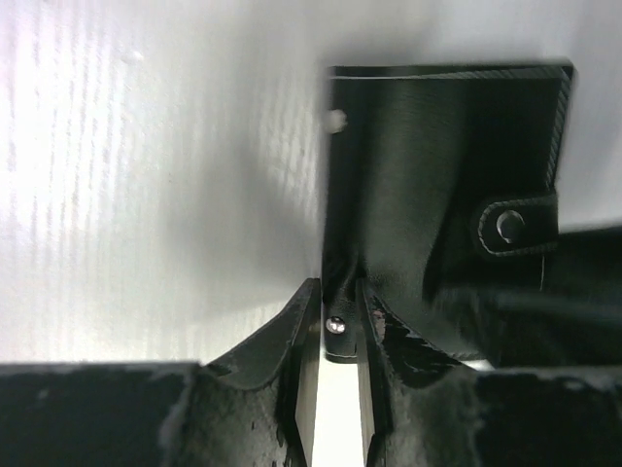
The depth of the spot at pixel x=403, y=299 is 15.0 cm.
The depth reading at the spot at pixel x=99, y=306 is 13.5 cm.
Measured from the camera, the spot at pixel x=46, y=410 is 3.3 cm away.
